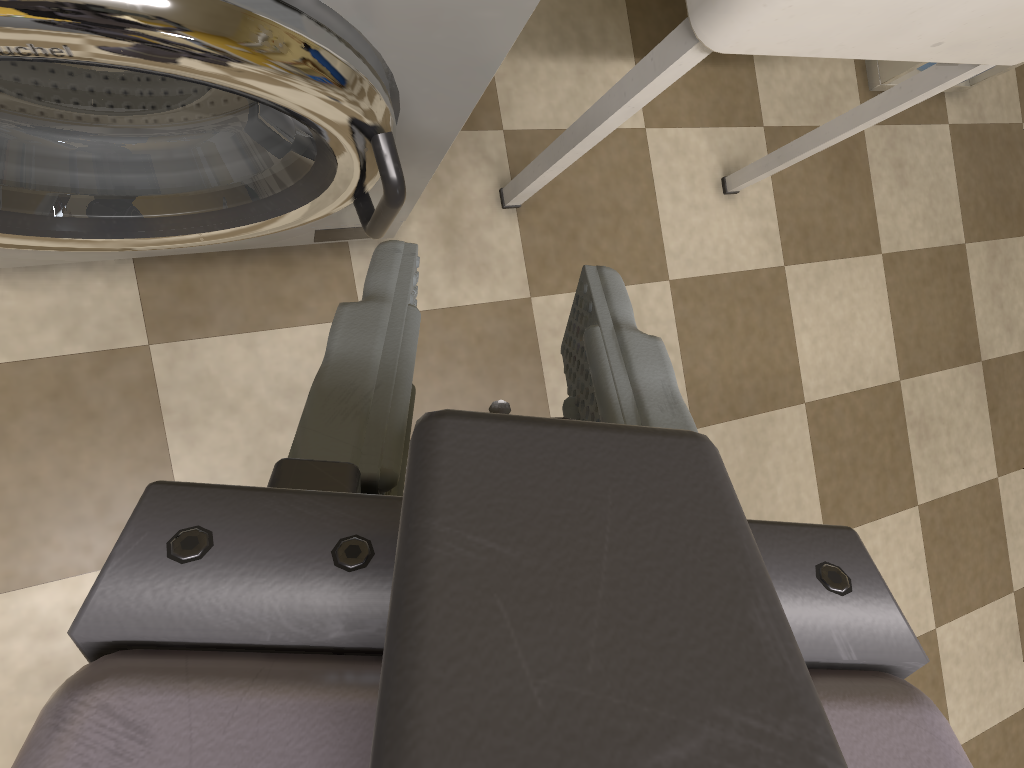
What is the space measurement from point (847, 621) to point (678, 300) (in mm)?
1156

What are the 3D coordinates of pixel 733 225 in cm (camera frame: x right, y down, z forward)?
(46.7, -33.5, 122.5)

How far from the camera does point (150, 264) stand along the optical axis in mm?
848

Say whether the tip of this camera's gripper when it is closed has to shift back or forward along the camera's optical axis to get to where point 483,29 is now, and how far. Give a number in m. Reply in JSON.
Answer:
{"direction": "forward", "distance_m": 0.251}

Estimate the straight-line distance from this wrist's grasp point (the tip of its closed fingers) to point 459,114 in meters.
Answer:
0.44

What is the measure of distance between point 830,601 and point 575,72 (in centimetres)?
120.4

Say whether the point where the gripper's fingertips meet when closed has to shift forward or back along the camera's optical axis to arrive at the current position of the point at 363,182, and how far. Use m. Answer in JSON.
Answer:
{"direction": "forward", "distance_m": 0.379}

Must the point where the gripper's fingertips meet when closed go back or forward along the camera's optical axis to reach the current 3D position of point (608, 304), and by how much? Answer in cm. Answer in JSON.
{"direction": "back", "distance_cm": 2.1}

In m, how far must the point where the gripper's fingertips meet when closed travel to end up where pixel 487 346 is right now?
0.87

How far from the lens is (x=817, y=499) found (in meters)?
1.29

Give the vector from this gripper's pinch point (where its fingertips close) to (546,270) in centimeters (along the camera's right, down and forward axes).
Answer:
(6.8, -18.6, 91.4)

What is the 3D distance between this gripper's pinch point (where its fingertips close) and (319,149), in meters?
0.42

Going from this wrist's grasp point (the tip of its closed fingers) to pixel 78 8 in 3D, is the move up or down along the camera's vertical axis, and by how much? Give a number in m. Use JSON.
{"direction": "up", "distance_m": 0.153}

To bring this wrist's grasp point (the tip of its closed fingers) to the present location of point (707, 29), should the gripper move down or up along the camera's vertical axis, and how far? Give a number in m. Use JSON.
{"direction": "up", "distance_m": 0.308}

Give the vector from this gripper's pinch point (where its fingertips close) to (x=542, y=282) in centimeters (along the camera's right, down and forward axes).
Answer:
(6.1, -16.4, 91.0)

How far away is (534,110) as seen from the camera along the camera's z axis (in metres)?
1.07

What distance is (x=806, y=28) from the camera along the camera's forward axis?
0.54m

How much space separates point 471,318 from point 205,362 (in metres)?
0.42

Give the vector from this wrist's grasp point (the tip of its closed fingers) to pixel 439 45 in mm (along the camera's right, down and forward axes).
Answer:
(-48, -221, 262)

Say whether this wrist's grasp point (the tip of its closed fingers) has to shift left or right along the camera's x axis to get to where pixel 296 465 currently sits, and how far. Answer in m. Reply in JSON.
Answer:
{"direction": "left", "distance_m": 0.027}
